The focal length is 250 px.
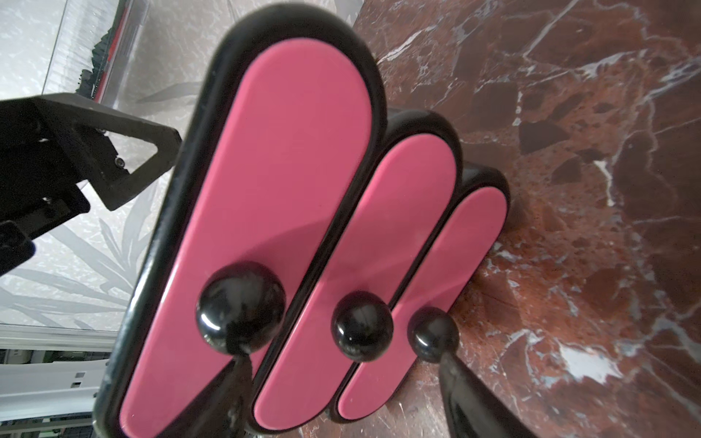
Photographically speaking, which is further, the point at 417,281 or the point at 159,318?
the point at 417,281

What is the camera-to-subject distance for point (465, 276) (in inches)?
6.49

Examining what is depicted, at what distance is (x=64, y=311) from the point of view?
569 millimetres

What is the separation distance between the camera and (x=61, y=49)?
37.8 centimetres

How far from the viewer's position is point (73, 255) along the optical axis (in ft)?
1.731

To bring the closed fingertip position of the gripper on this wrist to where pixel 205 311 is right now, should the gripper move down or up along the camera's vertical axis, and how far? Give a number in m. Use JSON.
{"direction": "up", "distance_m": 0.023}

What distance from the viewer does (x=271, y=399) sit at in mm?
134

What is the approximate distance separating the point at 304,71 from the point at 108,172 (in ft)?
0.526

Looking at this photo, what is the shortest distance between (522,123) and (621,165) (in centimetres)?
6.4

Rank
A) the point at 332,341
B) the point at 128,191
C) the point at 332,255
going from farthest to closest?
the point at 128,191 > the point at 332,341 > the point at 332,255

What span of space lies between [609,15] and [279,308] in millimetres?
253

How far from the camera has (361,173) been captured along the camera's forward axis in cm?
10.2

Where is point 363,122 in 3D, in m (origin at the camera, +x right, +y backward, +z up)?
(0.008, -0.093, 0.035)

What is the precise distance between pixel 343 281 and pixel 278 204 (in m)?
0.050

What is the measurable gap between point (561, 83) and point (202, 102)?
21.9 centimetres

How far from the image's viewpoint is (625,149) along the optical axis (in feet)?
0.434

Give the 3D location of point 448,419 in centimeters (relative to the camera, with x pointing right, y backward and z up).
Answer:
(3.7, -8.6, -6.5)

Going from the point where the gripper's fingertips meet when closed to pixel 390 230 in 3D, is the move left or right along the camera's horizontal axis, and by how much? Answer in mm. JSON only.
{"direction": "right", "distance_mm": 23}

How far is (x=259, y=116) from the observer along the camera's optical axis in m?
0.078

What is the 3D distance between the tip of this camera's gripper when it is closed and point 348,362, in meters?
0.063

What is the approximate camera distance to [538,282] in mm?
146

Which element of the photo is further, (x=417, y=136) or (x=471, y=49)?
(x=471, y=49)

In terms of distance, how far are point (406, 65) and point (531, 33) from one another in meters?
0.148

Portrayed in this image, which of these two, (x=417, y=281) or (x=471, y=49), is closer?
(x=417, y=281)

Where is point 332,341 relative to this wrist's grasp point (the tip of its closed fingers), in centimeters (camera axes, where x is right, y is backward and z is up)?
(-0.6, -4.1, -1.1)

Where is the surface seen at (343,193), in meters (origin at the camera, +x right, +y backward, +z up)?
(0.000, -0.102, 0.011)

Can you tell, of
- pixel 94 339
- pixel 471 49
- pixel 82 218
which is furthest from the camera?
pixel 94 339
